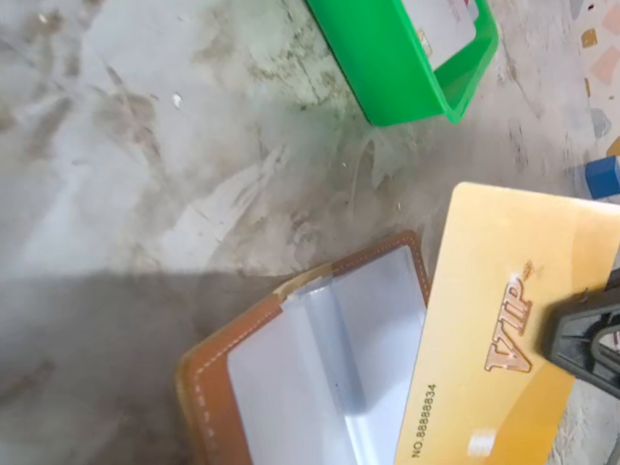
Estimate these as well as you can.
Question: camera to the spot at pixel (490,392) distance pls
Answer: 14.1 centimeters

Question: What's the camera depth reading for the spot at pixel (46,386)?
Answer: 11.5 centimeters

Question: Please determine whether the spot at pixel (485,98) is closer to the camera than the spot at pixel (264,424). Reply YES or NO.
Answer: NO

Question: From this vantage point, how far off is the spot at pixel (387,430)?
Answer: 18.2 centimeters

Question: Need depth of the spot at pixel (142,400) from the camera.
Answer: 12.9 centimeters

